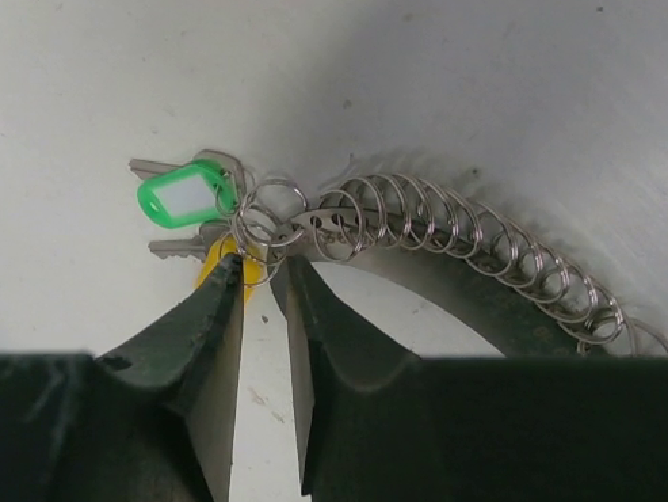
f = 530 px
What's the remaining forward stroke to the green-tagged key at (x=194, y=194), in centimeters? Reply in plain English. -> The forward distance from the fingertips along the approach axis to the green-tagged key at (x=194, y=194) is 4.7 cm.
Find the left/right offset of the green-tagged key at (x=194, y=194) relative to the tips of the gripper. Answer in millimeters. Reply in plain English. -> The left/right displacement of the green-tagged key at (x=194, y=194) relative to the tool tip is 27 mm left.
